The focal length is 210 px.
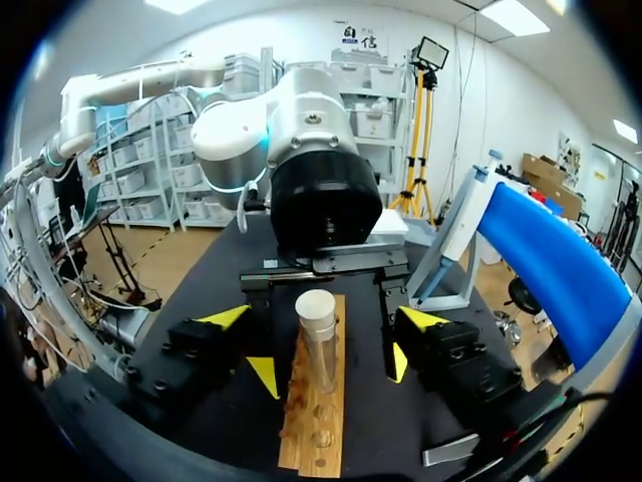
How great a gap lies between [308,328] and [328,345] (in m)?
0.02

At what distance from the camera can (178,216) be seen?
7.183 ft

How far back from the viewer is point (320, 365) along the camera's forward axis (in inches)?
5.00

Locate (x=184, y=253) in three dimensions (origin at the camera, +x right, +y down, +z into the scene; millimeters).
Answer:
(-1401, 184, 1757)

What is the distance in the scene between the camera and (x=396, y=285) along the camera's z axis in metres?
0.16

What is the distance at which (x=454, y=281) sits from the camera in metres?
0.42

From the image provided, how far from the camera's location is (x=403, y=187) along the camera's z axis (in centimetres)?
178.2

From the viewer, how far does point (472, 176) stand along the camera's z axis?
0.654 ft

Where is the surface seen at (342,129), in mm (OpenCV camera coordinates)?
(17, -102, 187)

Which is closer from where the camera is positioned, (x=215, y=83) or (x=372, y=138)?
(x=215, y=83)

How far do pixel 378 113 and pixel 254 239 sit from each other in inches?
54.97

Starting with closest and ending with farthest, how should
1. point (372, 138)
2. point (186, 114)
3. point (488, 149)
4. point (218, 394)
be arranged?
point (218, 394)
point (372, 138)
point (186, 114)
point (488, 149)

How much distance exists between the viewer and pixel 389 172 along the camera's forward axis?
85.77 inches

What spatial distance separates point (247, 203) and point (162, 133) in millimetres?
2722

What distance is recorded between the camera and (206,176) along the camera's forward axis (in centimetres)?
26.0

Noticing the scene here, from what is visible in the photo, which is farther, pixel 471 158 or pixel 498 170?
pixel 471 158

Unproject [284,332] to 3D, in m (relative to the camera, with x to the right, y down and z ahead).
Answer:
(-0.069, 0.165, 0.325)

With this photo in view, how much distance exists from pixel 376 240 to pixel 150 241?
2.65 meters

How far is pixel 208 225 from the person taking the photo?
207.4cm

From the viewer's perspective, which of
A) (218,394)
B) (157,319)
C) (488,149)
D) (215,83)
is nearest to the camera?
(218,394)

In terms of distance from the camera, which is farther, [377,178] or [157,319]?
[377,178]

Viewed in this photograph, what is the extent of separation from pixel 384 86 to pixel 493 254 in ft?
5.96

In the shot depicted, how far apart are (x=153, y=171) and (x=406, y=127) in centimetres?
325.5
